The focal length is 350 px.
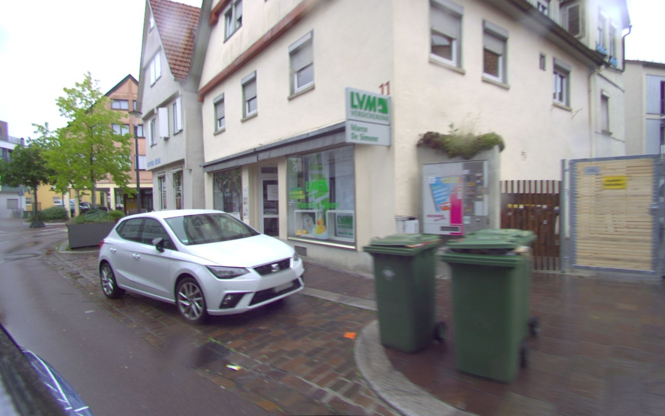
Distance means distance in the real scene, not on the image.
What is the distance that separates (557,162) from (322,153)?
692cm

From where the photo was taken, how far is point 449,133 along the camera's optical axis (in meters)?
6.07

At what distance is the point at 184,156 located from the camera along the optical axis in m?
14.9

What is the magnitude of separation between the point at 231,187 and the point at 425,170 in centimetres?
1024

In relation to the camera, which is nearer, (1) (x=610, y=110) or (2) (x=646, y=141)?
(1) (x=610, y=110)

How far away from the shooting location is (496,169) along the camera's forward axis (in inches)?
223

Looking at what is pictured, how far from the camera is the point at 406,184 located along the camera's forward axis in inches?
242

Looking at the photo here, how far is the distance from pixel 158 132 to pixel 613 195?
18531 millimetres

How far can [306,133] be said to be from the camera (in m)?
7.74

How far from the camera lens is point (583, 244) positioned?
5.65 m

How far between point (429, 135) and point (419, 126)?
0.36 m

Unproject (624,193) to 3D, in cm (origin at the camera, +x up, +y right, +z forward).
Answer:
(20, 464, 538)

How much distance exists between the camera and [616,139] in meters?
13.2

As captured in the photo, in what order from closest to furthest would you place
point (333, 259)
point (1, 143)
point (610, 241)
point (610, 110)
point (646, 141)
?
point (610, 241) < point (333, 259) < point (610, 110) < point (646, 141) < point (1, 143)

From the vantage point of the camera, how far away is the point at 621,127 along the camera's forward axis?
45.0ft

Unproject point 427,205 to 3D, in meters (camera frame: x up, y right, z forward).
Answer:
(0.02, 1.83, 6.30)

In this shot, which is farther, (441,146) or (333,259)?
(333,259)

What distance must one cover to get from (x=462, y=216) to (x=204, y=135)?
1151cm

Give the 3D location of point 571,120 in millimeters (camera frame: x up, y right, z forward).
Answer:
(2561, 7432, 10523)

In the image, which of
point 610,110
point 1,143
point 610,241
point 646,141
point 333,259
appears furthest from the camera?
point 1,143

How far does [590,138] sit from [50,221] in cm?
4114

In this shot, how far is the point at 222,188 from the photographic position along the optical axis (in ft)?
45.1

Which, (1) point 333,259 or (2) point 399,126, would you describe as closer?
(2) point 399,126
